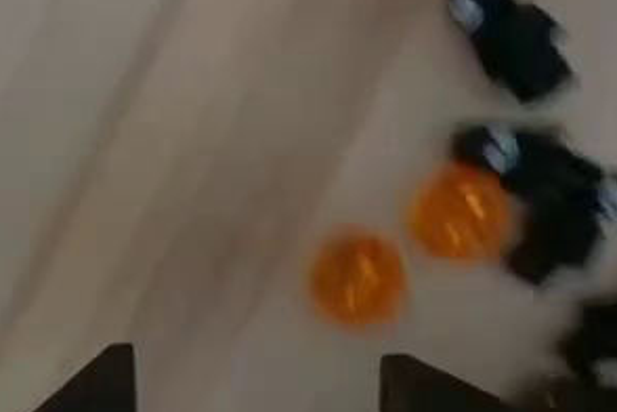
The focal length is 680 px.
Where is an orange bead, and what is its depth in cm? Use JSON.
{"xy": [359, 282], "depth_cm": 16.1}
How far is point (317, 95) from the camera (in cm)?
15.2
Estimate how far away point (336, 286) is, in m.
0.161
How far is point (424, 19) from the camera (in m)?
0.153
